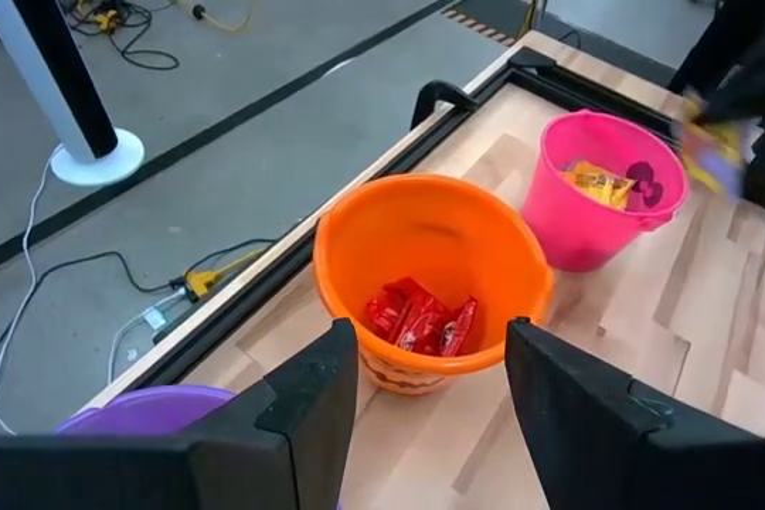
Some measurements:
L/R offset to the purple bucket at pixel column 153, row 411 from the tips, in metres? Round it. 0.14 metres left, more or less.
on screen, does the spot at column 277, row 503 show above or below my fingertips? The spot at column 277, row 503 appears below the fingertips in the image.
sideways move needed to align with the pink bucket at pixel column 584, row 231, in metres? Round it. It comes to 0.17 metres right.
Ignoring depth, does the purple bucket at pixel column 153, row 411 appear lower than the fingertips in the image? Yes.
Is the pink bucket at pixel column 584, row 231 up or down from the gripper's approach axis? Shift down.
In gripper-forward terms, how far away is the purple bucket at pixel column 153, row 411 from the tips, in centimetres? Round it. Looks like 11 centimetres.
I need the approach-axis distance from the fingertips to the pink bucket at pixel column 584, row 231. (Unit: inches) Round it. 13 inches forward.
